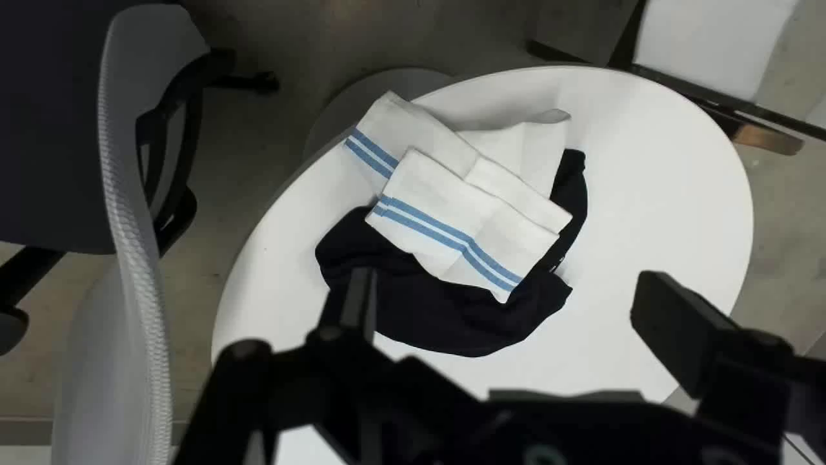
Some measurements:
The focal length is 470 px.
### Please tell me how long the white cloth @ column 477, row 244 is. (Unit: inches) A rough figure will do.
8 inches

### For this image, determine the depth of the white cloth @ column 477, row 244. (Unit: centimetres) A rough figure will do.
58 centimetres

